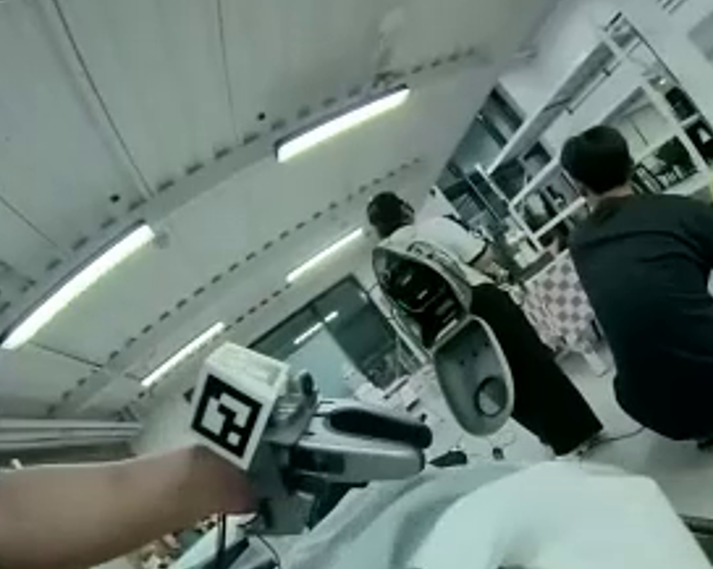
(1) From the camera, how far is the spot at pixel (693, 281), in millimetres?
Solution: 723
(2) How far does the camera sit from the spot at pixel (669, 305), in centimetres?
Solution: 74.4
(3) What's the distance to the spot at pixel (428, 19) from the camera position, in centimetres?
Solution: 309.7
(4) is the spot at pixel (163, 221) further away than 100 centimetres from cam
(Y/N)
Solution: Y
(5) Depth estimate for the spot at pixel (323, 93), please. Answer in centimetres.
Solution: 325.9
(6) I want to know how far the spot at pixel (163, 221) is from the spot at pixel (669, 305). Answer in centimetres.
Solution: 313.4
